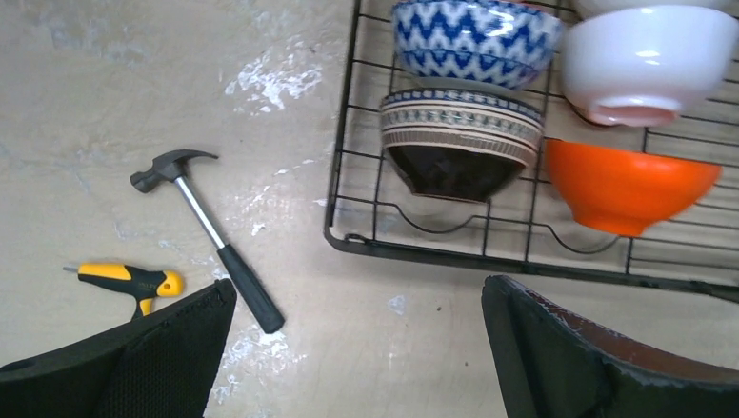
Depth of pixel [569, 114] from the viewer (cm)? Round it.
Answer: Roughly 35 cm.
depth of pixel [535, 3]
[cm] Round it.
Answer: It's roughly 34 cm from the lens.
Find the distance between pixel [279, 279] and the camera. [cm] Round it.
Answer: Somewhere near 34 cm.
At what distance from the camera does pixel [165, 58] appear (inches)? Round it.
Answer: I'd say 13 in.
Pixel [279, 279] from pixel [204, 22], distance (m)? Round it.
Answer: Around 0.22 m.
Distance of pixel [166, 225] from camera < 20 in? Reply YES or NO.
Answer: YES.
